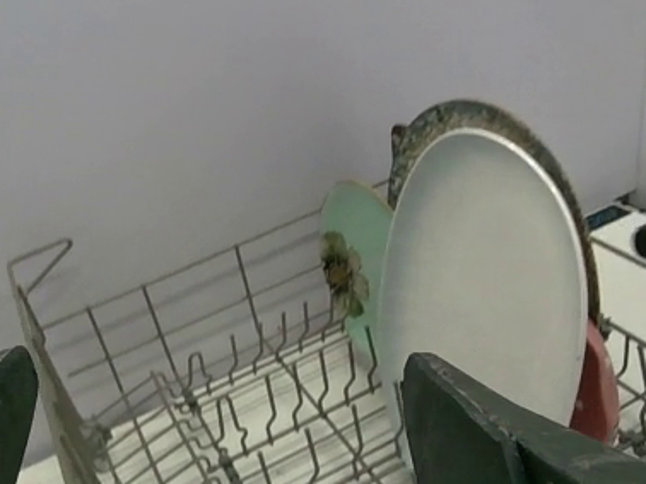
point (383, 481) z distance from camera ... 60 centimetres.
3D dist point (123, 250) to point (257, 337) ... 20 centimetres.
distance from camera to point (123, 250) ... 66 centimetres.
